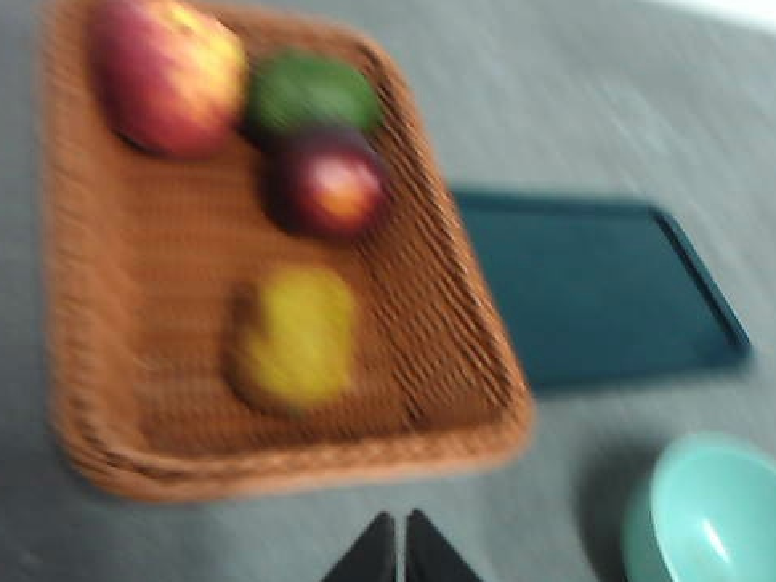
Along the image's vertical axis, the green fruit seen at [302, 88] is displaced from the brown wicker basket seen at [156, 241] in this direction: up.
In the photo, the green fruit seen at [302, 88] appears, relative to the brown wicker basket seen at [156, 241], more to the right.
